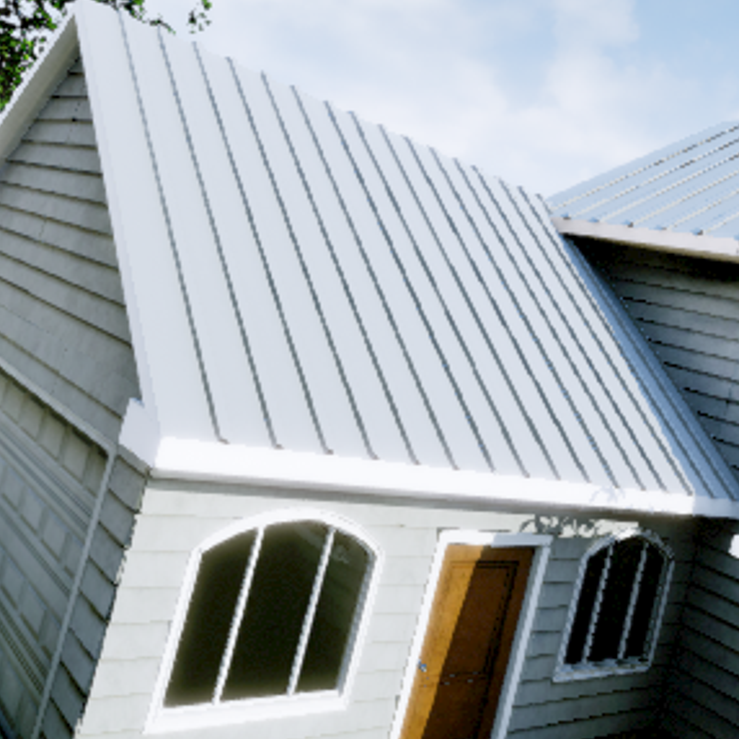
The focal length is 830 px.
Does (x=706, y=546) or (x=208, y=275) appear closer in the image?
(x=208, y=275)

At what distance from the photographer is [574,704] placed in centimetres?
1026

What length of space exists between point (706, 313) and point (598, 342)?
176 centimetres

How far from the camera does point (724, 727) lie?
11150 millimetres

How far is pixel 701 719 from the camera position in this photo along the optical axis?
11.3 meters

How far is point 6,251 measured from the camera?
324 inches

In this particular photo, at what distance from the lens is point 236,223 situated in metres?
6.94

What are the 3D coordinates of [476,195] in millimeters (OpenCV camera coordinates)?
(1364, -2363, 11045)

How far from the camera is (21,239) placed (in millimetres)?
8015

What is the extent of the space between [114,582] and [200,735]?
155cm

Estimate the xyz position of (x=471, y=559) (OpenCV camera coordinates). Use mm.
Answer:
(866, 1675, 8502)

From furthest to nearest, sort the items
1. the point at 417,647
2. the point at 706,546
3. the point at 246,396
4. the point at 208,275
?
the point at 706,546
the point at 417,647
the point at 208,275
the point at 246,396

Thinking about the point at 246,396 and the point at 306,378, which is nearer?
the point at 246,396

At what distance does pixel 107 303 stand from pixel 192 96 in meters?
2.44

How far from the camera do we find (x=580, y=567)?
9708 mm

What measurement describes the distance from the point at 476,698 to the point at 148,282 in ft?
18.3

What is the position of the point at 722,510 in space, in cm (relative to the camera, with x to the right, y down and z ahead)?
(386, 143, 1061)

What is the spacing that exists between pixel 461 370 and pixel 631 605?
166 inches

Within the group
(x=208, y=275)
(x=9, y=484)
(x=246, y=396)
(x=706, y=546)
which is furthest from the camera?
(x=706, y=546)

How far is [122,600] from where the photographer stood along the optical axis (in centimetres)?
583

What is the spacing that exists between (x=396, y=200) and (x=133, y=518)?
495cm

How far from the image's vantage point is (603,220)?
12043mm

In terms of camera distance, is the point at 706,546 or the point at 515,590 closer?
the point at 515,590
